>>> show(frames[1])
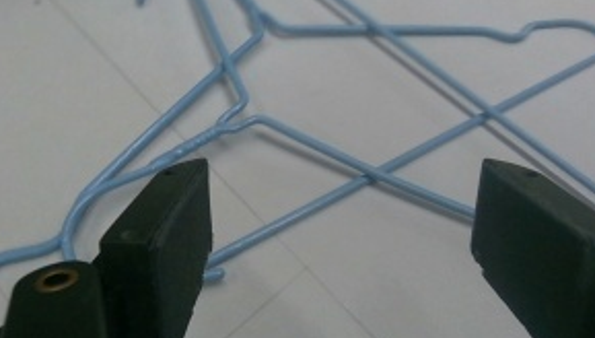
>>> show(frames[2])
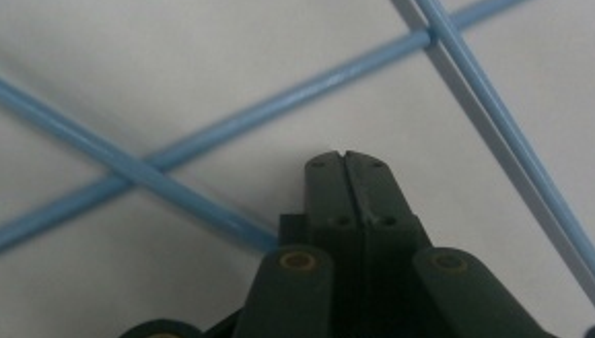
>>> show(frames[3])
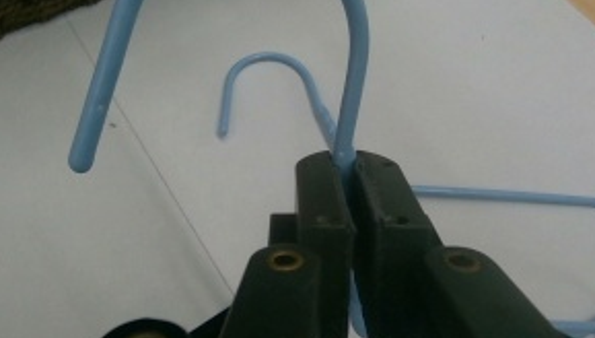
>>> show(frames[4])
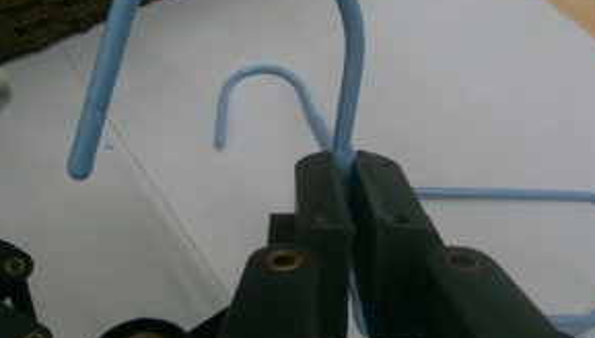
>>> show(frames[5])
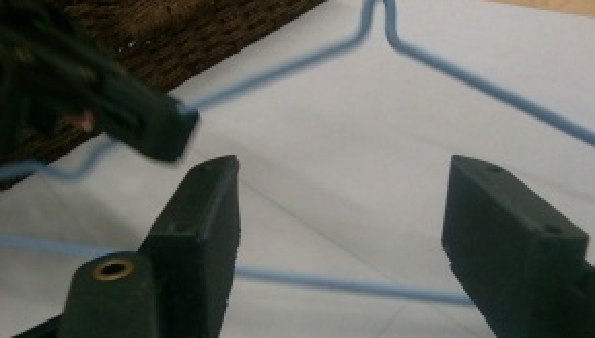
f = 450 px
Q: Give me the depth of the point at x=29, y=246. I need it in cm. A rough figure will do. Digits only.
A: 29
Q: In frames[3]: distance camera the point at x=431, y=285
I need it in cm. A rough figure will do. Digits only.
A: 7
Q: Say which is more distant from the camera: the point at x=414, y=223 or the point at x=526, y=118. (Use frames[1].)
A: point at x=526, y=118
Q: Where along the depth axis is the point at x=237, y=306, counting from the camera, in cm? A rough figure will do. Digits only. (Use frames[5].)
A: 22
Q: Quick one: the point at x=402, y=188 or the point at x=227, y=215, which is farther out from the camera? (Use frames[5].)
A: point at x=402, y=188
